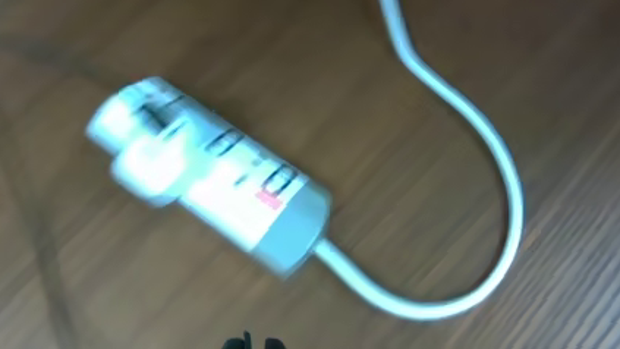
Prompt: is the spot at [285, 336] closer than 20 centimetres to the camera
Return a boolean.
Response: false

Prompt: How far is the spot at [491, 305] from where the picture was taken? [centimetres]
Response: Maybe 34.4 centimetres.

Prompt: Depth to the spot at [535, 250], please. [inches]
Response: I'd estimate 14.0 inches.

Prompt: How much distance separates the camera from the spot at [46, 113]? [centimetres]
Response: It's roughly 41.2 centimetres from the lens.

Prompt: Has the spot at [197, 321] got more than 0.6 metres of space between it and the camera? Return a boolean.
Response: false

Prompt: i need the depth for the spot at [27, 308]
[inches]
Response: I'd estimate 13.9 inches.

